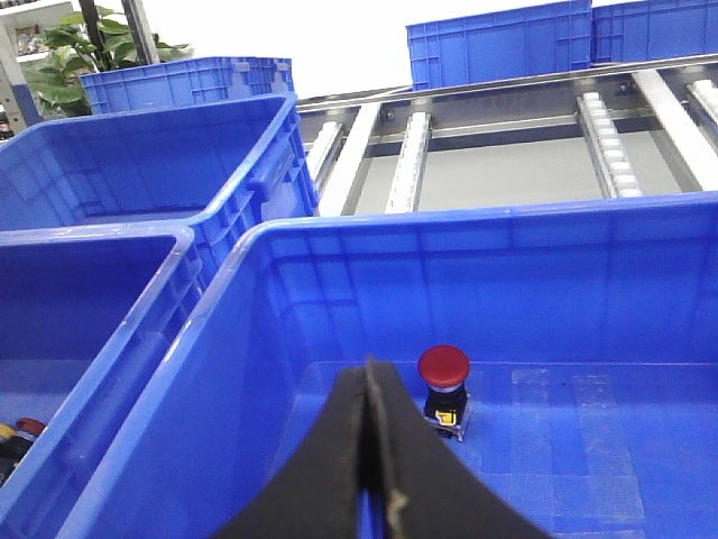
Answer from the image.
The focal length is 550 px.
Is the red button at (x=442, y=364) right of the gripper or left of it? Right.
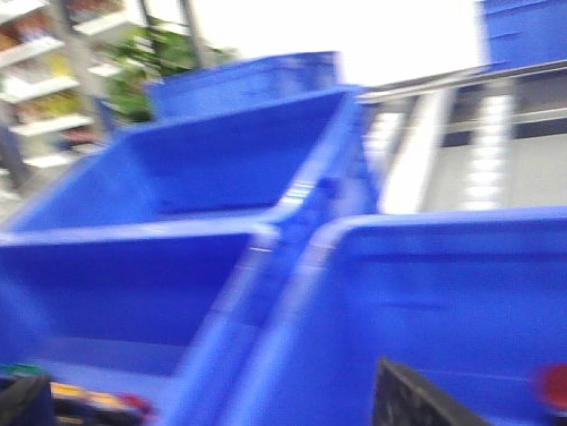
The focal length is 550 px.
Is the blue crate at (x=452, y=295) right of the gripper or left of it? Right.
